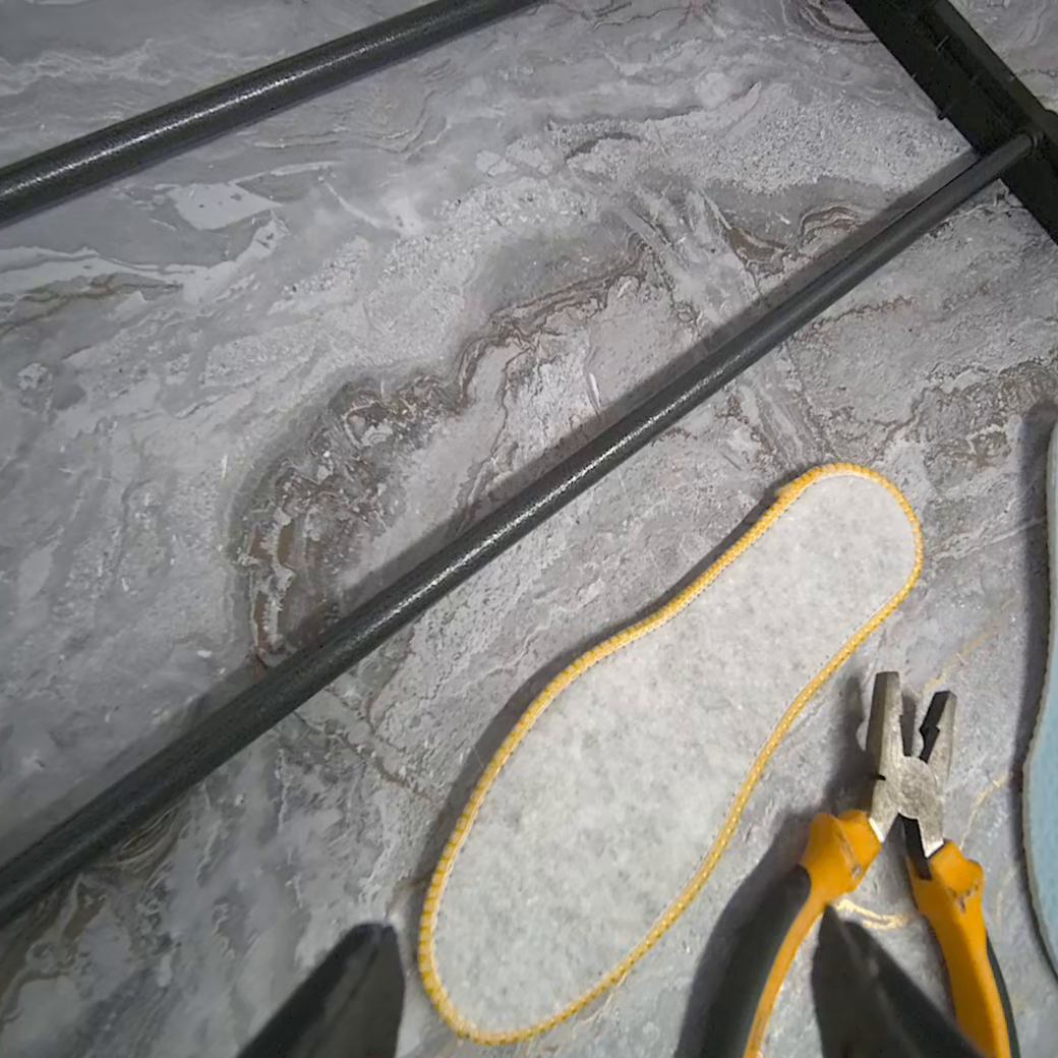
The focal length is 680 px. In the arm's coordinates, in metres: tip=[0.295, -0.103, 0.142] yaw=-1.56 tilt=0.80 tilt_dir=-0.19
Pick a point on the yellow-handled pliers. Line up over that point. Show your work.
Yellow-handled pliers: pixel (907, 777)
Going straight down, the gripper lands at: (529, 880)
Offset right in the picture: about 0.132 m
Offset up in the picture: about 0.031 m
Picture right, in the arm's axes = (cos(yaw), sin(yaw)) = (cos(-1.56), sin(-1.56)) = (0.011, -1.000)
Picture up, in the arm's axes = (-sin(yaw), cos(yaw)) = (1.000, 0.011)
Move = offset right * picture right + offset up * picture up = 0.132 * (0.011, -1.000) + 0.031 * (1.000, 0.011) = (0.032, -0.132) m
Goal = tip + move = (0.295, -0.103) + (0.032, -0.132) = (0.327, -0.235) m
Length of the move = sqrt(0.032^2 + (-0.132)^2) = 0.136 m
Lined up already (within 0.02 m)? 0.136 >= 0.02, so no
